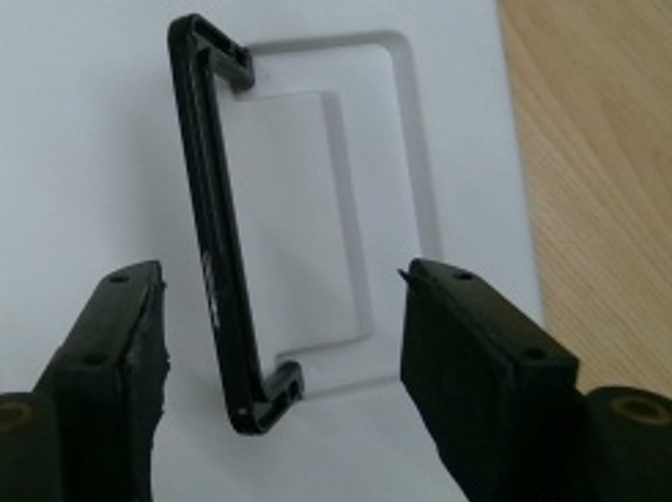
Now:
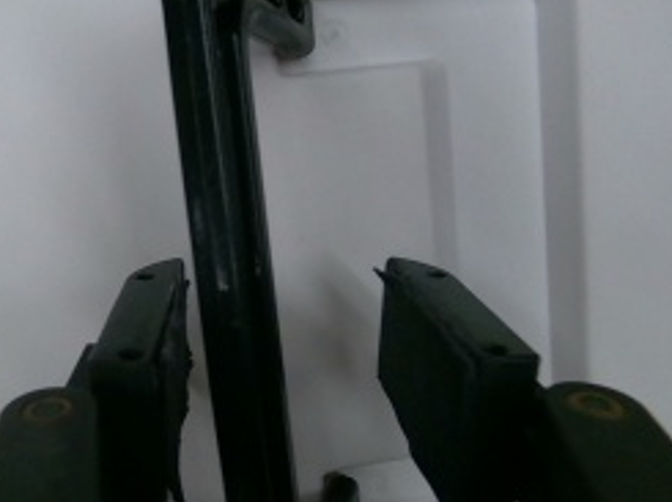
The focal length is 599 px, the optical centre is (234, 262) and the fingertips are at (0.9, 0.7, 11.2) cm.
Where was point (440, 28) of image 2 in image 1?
[332, 71]
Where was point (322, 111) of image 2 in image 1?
[263, 124]
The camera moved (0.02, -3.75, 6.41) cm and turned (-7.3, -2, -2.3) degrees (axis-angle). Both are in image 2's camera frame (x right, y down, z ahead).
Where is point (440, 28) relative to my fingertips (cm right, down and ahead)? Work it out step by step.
In image 1: (332, 71)
Lens distortion: small
Corrected for the turn = (332, 71) rotated by (7.3, 2, 2.3) degrees = (369, -14)
Disparity in x = 369 - 440 = -71 px
Pixels from centre = 369 - 234 = 135 px
Depth = (focal length × move right - pixels from centre × move ahead) / disparity = (599 × 0.02 - 135 × 6.41) / (-71) = (11.98 - 865.35) / (-71) = -853.37 / (-71) = 12.0 cm
Right of the camera = (x - centre x) × depth / focal length = (440 - 234) × 12.0 / 599 = 4.1 cm
Down from the camera = (y - centre y) × depth / focal length = (28 - 262) × 12.0 / 599 = -4.7 cm
From the fingertips = (right, down, depth) - fingertips = (4.1, -4.7, 12.0) - (0.9, 0.7, 11.2) = (3.2, -5.4, 0.8) cm
Would the fingertips close on that exact spot? no
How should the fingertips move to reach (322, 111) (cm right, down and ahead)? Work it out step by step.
In image 1: (263, 124)
Lens distortion: small
Corrected for the turn = (263, 124) rotated by (7.3, 2, 2.3) degrees = (293, 42)
Disparity in y = 42 - 111 = -69 px
Pixels from centre = 42 - 262 = -220 px
Depth = (focal length × move down - pixels from centre × move ahead) / disparity = (599 × (-3.75) - (-220) × 6.41) / (-69) = (-2246.25 - (-1410.2)) / (-69) = -836.05 / (-69) = 12.1 cm
Right of the camera = (x - centre x) × depth / focal length = (322 - 234) × 12.1 / 599 = 1.8 cm
Down from the camera = (y - centre y) × depth / focal length = (111 - 262) × 12.1 / 599 = -3.1 cm
From the fingertips = (right, down, depth) - fingertips = (1.8, -3.1, 12.1) - (0.9, 0.7, 11.2) = (0.9, -3.8, 0.9) cm
Would the fingertips close on that exact spot? no
